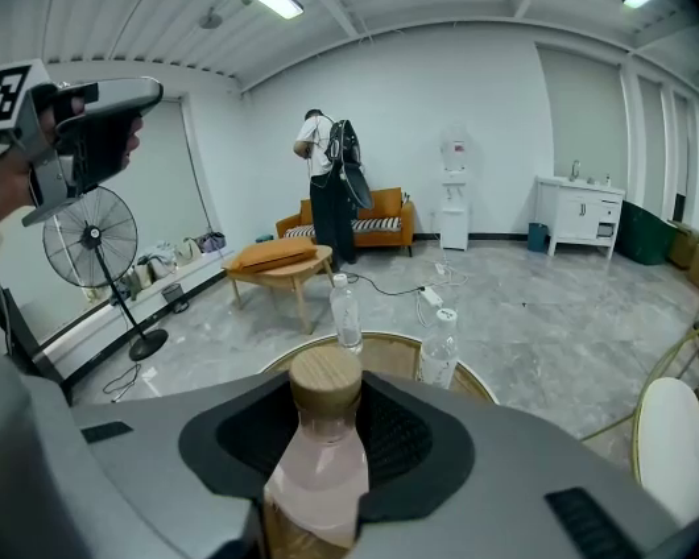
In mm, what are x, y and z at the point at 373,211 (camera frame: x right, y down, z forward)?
(327, -885, 2563)

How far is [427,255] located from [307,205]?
1.857m

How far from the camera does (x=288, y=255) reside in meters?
1.206

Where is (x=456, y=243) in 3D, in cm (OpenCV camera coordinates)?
(125.7, -41.6, 222.5)

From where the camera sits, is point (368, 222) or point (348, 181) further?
point (368, 222)

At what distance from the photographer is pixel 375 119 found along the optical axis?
2168 mm

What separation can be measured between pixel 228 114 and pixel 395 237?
307.7cm

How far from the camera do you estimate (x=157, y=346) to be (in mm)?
1292

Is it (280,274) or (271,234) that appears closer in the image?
(280,274)

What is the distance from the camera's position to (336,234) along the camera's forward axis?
6.854ft

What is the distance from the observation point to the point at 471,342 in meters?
1.090

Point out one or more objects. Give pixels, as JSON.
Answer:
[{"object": "round wooden lid", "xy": [326, 385]}]

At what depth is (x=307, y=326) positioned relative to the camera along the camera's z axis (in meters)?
1.352

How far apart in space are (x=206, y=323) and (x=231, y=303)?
34.3cm

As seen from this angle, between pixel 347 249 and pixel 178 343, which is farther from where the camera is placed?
pixel 347 249

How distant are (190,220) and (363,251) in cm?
243.5

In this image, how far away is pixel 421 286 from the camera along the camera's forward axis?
5.536 ft

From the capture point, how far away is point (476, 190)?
2.189 metres
